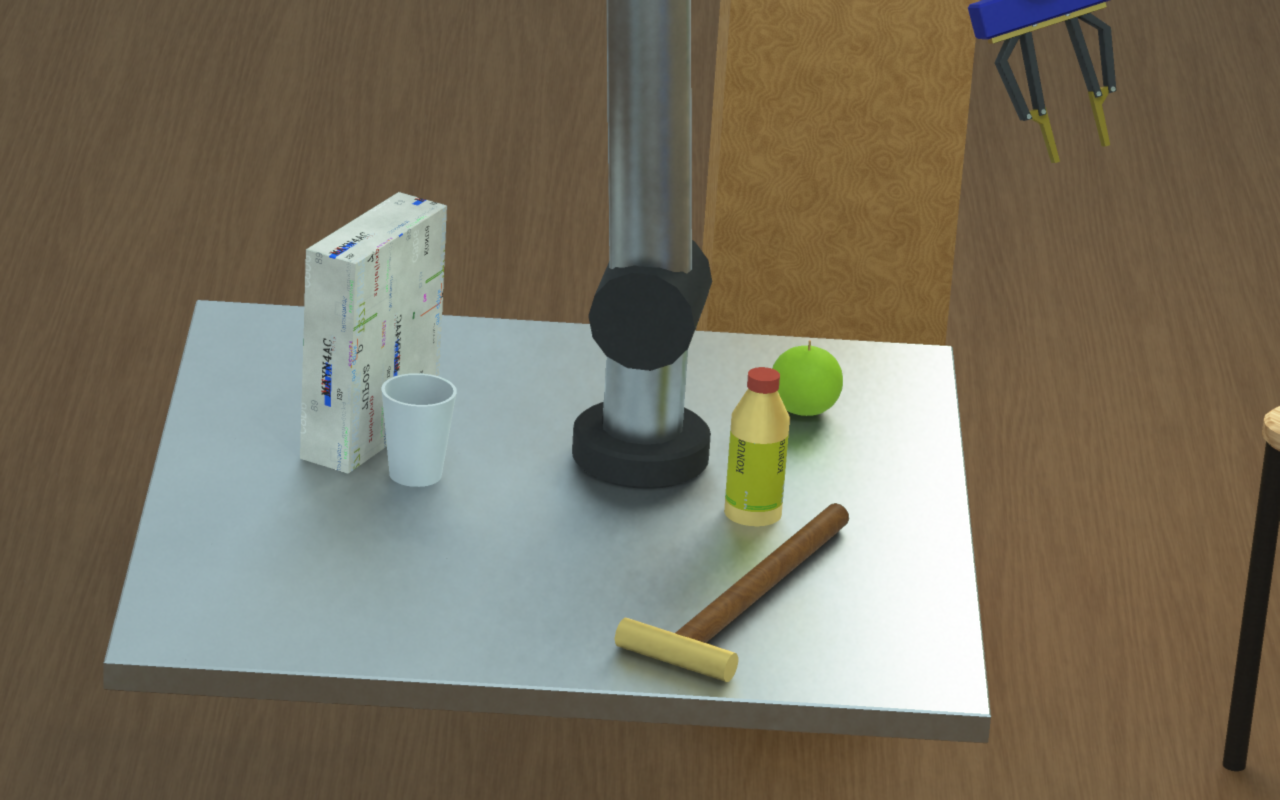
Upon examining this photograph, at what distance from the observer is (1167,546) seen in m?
5.832

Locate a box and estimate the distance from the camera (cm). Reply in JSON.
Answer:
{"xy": [368, 324], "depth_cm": 418.9}

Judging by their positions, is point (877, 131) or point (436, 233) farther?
point (877, 131)

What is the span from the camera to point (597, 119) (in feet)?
23.035

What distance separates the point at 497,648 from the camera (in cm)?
394.7

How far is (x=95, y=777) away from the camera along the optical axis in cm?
515.5

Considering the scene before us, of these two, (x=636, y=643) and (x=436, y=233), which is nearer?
(x=636, y=643)

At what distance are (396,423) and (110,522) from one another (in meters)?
1.602

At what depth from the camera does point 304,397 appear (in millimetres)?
4223

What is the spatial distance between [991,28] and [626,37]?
332 millimetres

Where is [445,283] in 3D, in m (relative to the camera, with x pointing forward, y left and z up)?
(6.434, 0.280, 0.168)

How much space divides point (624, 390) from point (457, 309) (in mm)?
2146

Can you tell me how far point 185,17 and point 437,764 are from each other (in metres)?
2.386

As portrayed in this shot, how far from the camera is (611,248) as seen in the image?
4188 millimetres

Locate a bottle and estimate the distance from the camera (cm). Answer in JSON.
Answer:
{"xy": [757, 452], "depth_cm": 415.2}

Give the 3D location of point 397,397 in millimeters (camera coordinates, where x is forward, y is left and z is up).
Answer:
(4227, 229, 2)

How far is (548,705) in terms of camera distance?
3.897 meters

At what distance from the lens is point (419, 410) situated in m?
4.170
